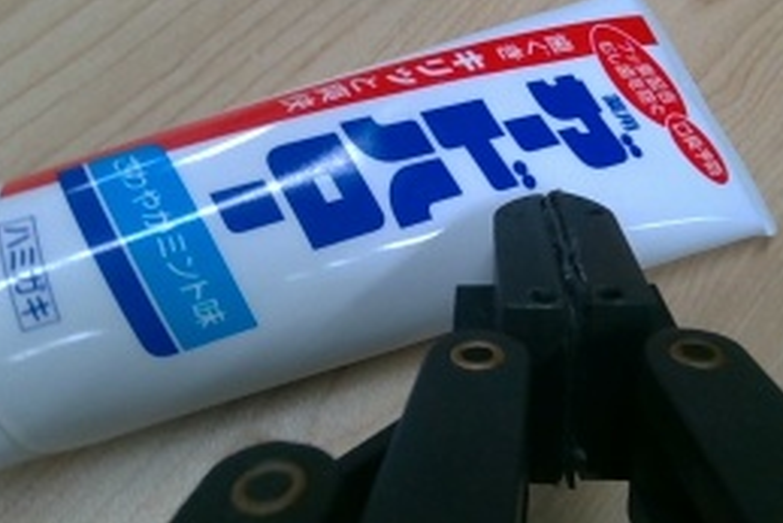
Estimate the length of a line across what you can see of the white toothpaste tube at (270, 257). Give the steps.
Actual span ≈ 4.7 cm
Opposite edges: (227, 114), (306, 372)
Span in the image = √((306 − 227)² + (372 − 114)²) = 270 px
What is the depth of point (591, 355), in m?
0.077
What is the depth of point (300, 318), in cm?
10.6
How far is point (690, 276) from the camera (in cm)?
12.9
